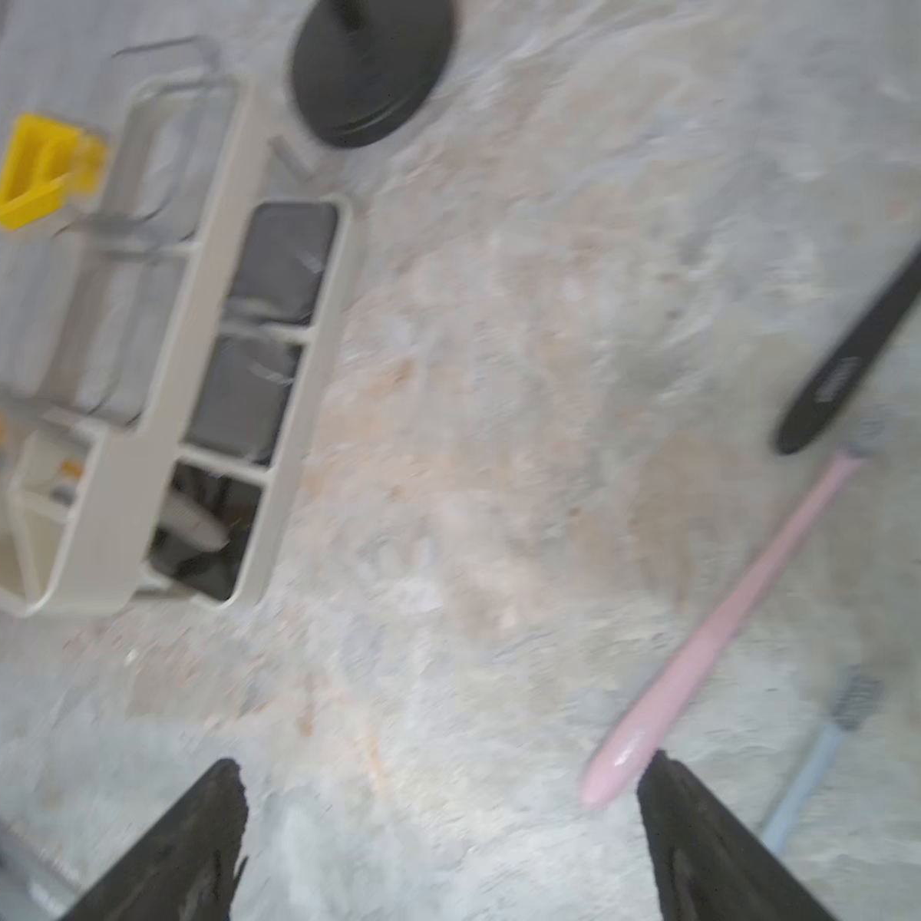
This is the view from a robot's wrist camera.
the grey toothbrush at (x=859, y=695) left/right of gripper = right
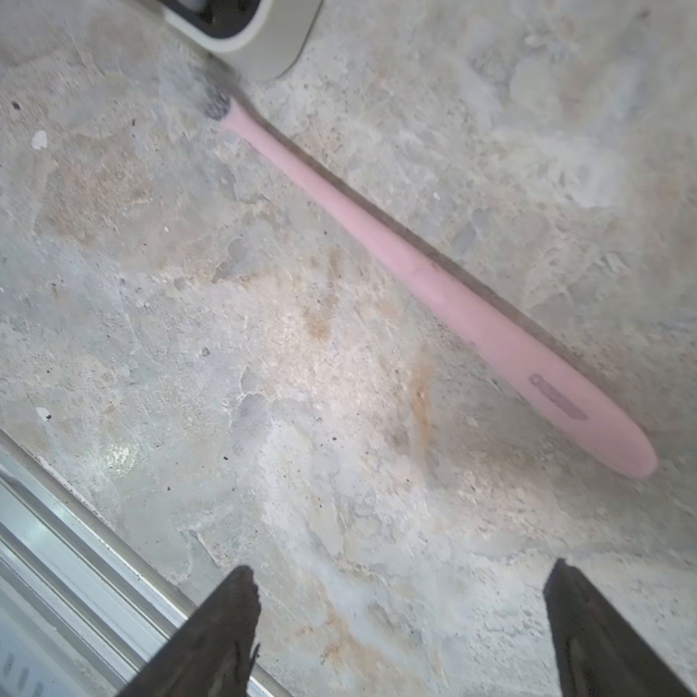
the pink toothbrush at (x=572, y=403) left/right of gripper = right
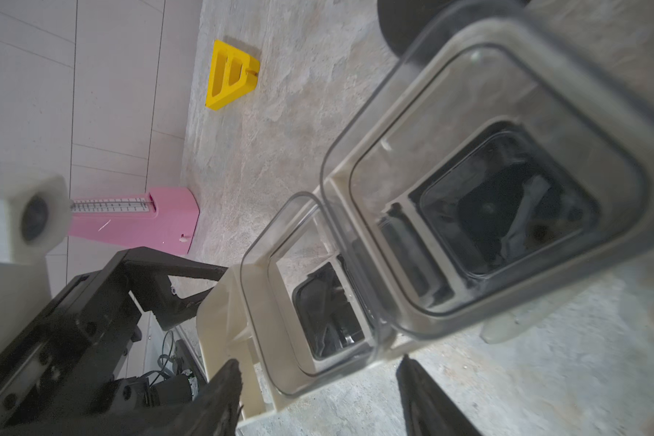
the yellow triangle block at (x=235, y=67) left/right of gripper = left
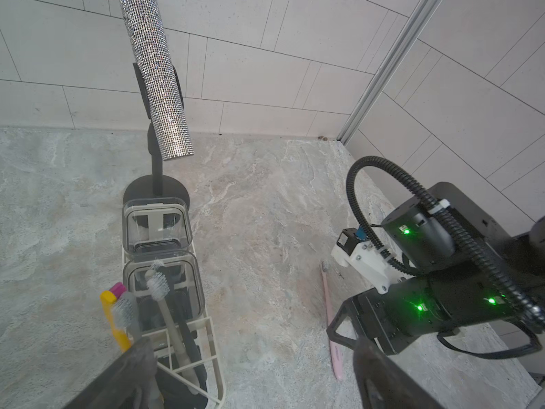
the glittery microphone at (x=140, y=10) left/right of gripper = left
